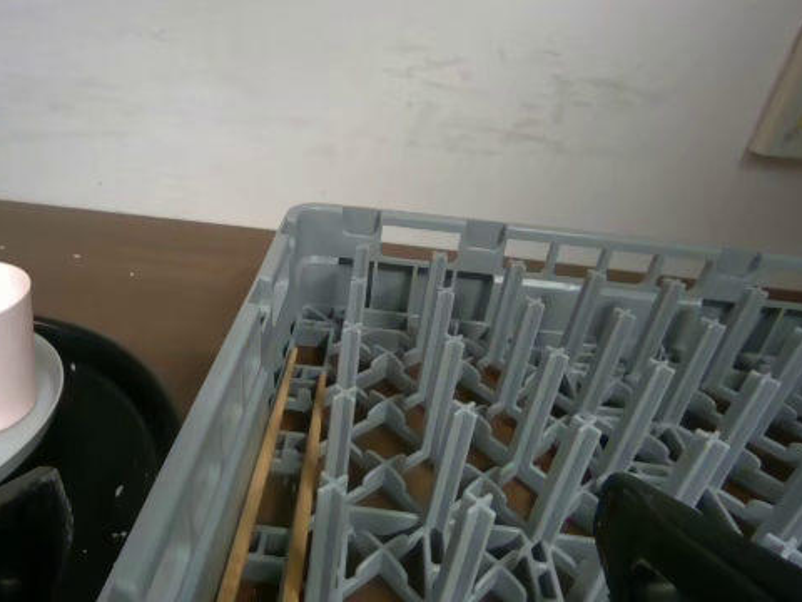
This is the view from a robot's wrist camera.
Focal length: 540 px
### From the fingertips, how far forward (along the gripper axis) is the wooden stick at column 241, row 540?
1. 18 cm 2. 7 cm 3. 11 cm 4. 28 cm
3

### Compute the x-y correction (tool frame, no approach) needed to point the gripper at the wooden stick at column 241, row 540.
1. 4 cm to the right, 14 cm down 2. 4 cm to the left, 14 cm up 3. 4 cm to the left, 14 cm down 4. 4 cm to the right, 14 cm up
3

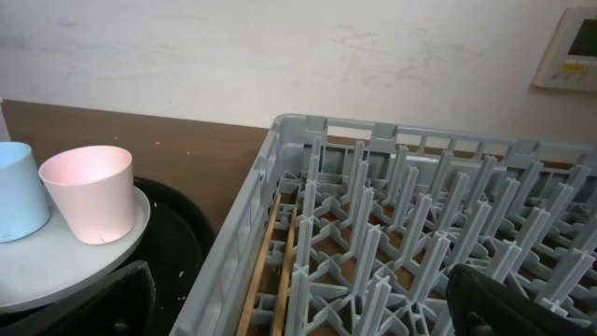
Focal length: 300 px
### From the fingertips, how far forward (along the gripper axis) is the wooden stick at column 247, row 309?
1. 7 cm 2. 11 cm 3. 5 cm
2

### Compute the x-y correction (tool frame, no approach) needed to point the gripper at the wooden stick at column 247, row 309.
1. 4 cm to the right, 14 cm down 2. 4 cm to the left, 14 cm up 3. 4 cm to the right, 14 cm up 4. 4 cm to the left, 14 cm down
4

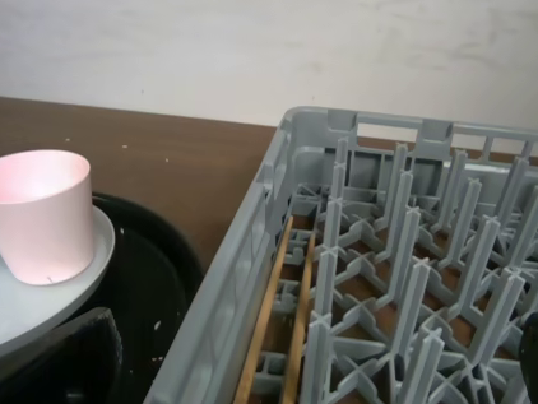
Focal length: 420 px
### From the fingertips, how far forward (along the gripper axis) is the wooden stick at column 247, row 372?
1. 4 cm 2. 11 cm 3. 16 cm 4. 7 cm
2

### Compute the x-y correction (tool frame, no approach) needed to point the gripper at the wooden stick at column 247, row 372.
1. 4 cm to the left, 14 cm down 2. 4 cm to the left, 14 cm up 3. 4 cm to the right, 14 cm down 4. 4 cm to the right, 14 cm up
1

